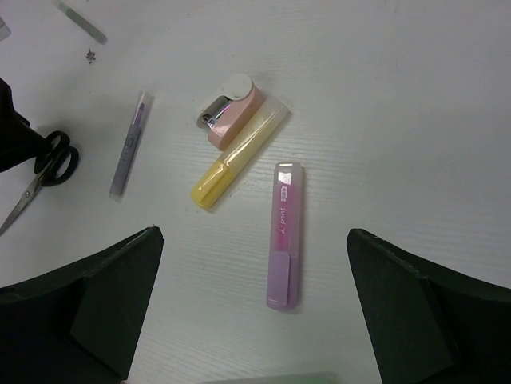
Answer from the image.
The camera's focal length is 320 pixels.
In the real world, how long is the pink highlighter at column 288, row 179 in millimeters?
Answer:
Looks like 115 mm.
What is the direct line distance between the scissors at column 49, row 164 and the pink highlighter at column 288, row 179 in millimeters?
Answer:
Looks like 286 mm.
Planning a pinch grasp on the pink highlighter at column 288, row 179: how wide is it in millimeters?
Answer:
Maybe 23 mm.
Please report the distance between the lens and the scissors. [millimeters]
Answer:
It's roughly 361 mm from the lens.
